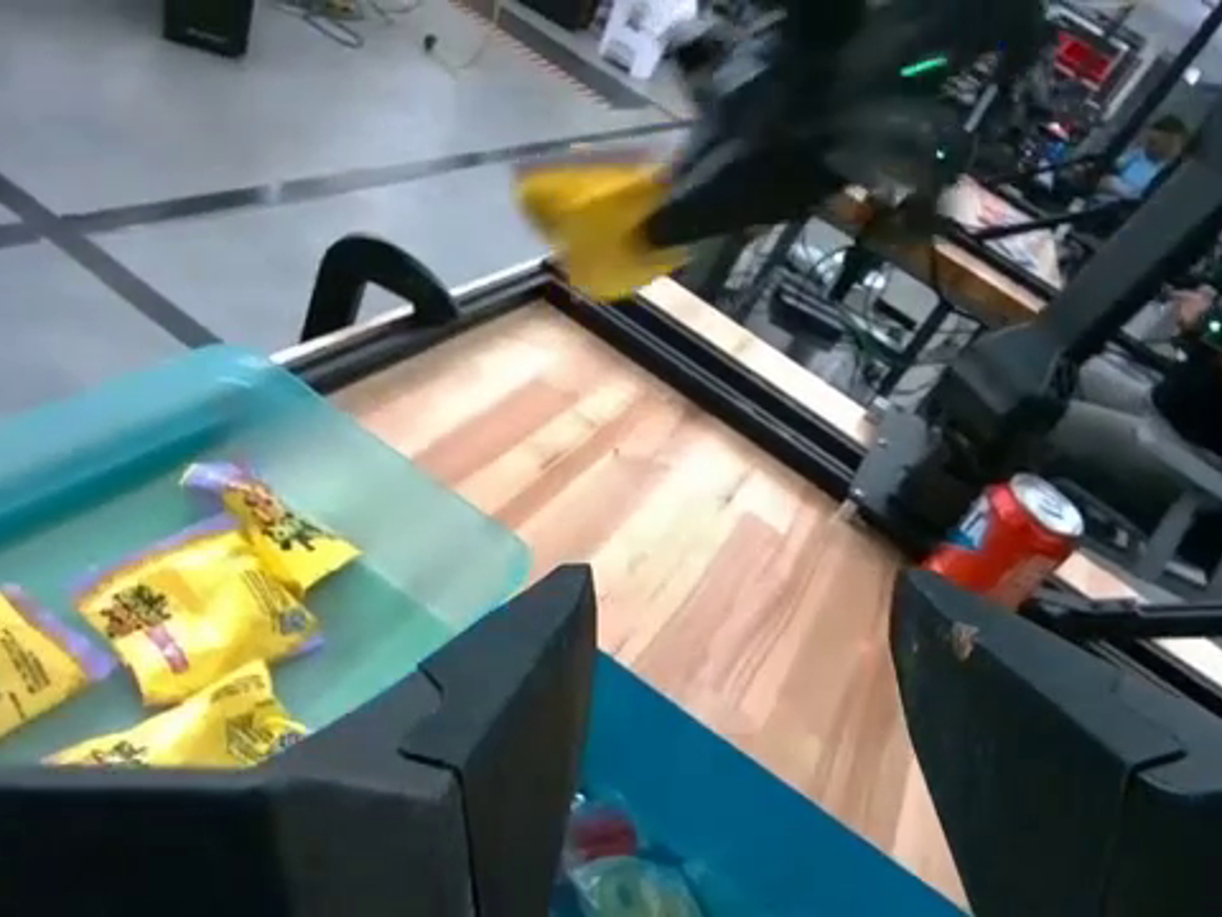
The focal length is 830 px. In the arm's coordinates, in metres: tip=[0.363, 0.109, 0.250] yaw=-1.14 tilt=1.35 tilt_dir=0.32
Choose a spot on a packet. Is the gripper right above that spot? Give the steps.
Packet: at (301, 551)
Spot straight below the gripper: below the picture
Gap right in the picture ~ -0.096 m
Gap up in the picture ~ 0.209 m
Picture right, in the arm's axes = (cos(yaw), sin(yaw)) = (cos(-1.14), sin(-1.14)) = (0.418, -0.909)
Picture up, in the arm's axes = (-sin(yaw), cos(yaw)) = (0.909, 0.418)
Move = gap right * picture right + gap up * picture up = -0.096 * (0.418, -0.909) + 0.209 * (0.909, 0.418) = (0.150, 0.175) m
Target = tip + move = (0.363, 0.109) + (0.150, 0.175) = (0.513, 0.284) m
Length of the move = sqrt(0.150**2 + 0.175**2) = 0.230 m
Lined up (within 0.02 m)? 0.230 >= 0.02, so no
